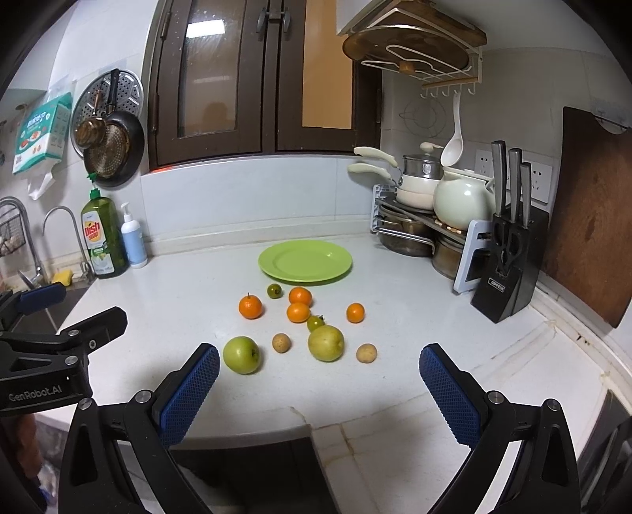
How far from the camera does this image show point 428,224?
530mm

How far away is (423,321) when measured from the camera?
40.8 centimetres

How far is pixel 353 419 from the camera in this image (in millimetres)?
245

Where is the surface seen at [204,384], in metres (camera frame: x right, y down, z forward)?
(-0.050, 0.048, 0.088)

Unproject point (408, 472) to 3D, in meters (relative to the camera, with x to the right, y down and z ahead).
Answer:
(0.092, 0.210, 0.177)

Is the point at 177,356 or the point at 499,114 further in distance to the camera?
the point at 499,114

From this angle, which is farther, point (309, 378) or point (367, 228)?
point (367, 228)

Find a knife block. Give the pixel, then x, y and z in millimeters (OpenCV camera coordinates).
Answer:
[509,272], at (358, 2, 358)

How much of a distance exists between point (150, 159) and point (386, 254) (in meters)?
0.779

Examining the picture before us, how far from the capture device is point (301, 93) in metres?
0.609

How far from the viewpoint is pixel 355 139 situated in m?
0.730

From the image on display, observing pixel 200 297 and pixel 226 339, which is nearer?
pixel 226 339

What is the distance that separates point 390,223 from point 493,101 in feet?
1.620

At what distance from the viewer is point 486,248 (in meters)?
0.445

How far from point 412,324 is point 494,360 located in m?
0.166

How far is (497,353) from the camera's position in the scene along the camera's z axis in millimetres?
320

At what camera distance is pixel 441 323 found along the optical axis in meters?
0.402

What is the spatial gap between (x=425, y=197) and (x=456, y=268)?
0.663ft

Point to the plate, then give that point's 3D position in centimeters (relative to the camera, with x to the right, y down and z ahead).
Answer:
[305,261], at (-3.7, -2.3, 59.9)
